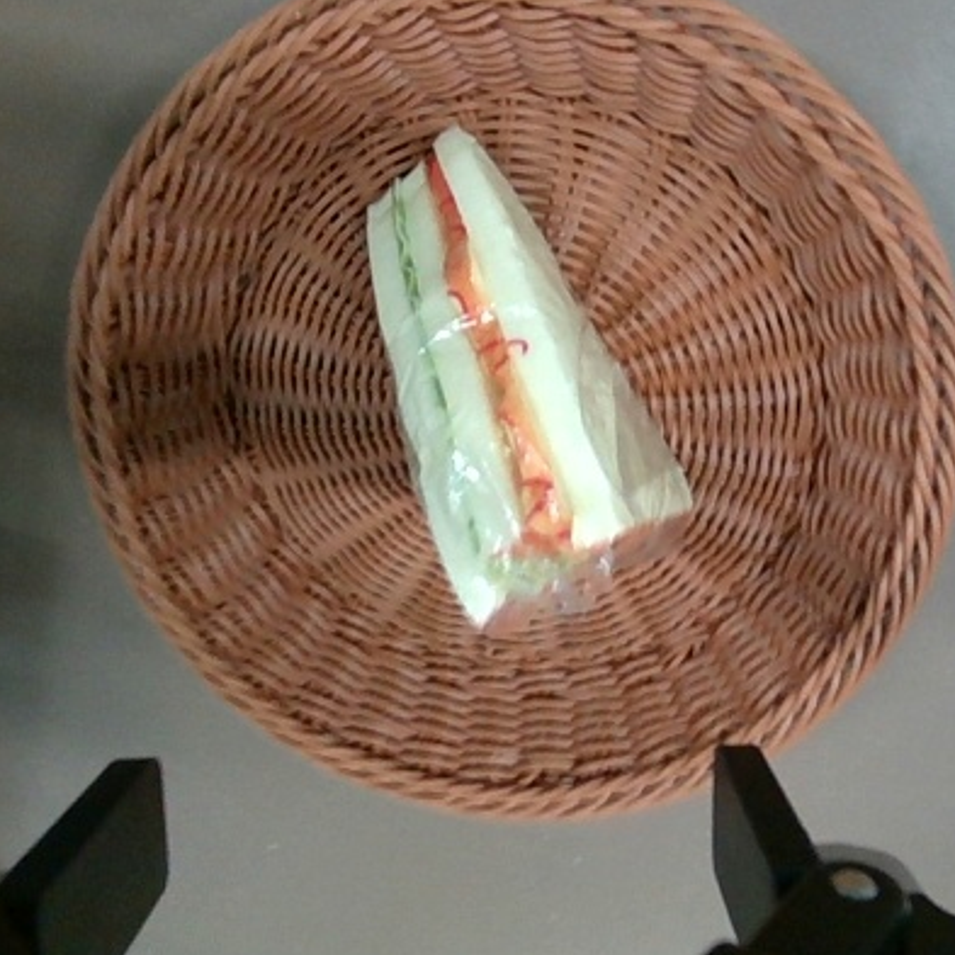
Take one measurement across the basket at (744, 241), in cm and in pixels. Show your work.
Physical size ≈ 28.9 cm
Edges: (128, 571), (912, 189)
Size in pixels = √((912 - 128)² + (571 - 189)²) = 872 px
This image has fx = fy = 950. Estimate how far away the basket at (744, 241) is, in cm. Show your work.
Depth = focal length × physical size / size in pixels = 950 × 28.9 / 872 = 31.5 cm
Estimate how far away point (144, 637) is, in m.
0.404
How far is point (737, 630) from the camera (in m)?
0.355
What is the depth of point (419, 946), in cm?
44.6
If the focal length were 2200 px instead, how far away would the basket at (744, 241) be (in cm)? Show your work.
Depth = focal length × physical size / size in pixels = 2200 × 28.9 / 872 = 72.9 cm
